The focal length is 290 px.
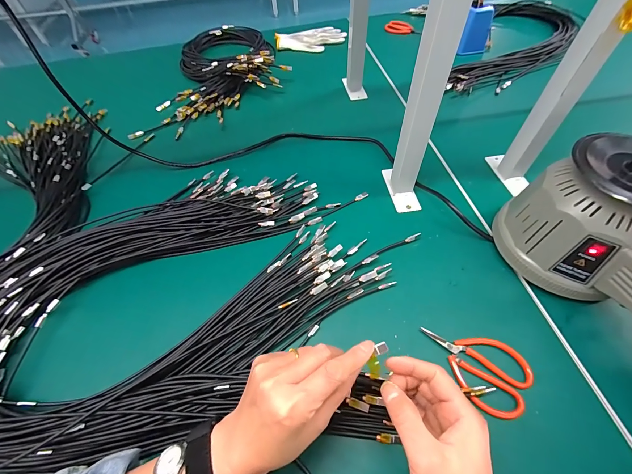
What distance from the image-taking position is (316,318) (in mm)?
361

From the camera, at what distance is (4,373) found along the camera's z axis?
348 millimetres

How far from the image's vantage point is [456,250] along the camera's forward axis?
0.41m

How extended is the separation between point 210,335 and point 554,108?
0.53 m

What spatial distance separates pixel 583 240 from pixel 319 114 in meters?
0.53

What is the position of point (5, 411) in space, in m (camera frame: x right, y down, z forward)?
(-0.324, 0.182, 0.303)

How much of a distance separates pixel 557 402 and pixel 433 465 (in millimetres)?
210

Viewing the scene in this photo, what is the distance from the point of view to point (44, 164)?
56.4 centimetres

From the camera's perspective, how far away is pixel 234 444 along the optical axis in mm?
222

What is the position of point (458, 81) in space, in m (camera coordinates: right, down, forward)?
(0.325, -0.354, 0.660)

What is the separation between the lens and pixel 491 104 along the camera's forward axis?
63.4 centimetres

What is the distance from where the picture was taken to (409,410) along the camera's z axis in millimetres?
207

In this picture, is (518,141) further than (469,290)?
Yes

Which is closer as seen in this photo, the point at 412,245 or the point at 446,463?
the point at 446,463

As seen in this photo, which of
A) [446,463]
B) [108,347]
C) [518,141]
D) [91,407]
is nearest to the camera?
[446,463]

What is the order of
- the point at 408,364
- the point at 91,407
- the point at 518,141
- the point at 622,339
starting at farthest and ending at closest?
the point at 518,141 → the point at 622,339 → the point at 91,407 → the point at 408,364

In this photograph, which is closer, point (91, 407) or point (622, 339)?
point (91, 407)

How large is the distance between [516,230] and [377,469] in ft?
1.04

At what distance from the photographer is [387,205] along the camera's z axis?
46.9 cm

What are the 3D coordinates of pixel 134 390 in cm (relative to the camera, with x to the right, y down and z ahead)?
(-19.1, 16.1, 30.4)

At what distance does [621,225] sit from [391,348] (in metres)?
0.26

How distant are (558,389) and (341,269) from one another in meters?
0.27

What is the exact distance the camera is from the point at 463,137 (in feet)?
1.85
